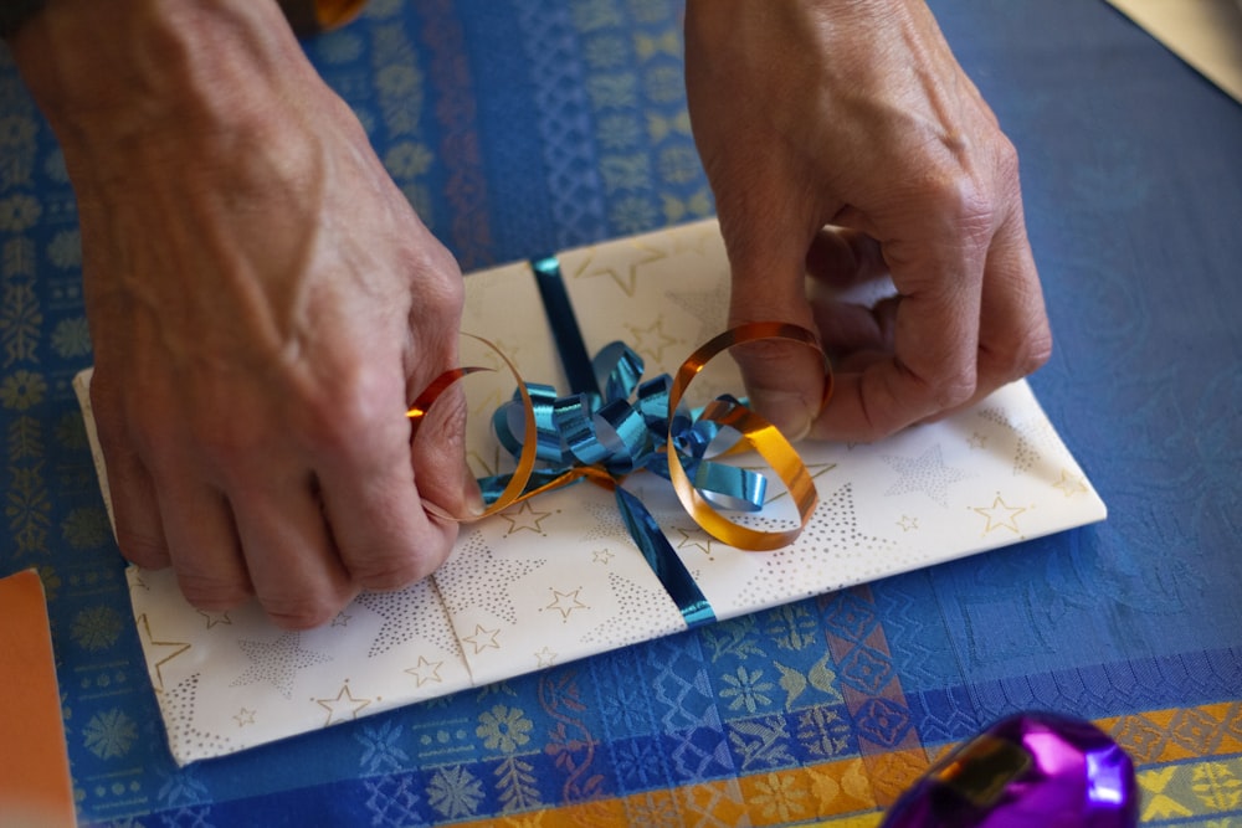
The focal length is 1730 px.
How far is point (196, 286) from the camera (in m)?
0.418
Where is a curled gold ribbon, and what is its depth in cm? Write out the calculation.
Pixel: (678, 474)
Opposite edges: (414, 430), (794, 448)
Size in pixels = sqrt((794 - 414)^2 + (448 - 430)^2) = 380 px
Physical size ≈ 10.4 cm
Distance from the camera = focal length * physical size / size in pixels = 1730 * 10.4 / 380 = 47.3 cm
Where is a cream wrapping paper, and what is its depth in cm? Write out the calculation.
Pixel: (583, 534)
Opposite edges: (150, 661), (1030, 400)
Size in pixels = sqrt((1030 - 150)^2 + (661 - 400)^2) = 918 px
Physical size ≈ 25.2 cm
Distance from the camera = focal length * physical size / size in pixels = 1730 * 25.2 / 918 = 47.5 cm
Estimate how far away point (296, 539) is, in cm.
43.5
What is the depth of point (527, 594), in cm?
46.8
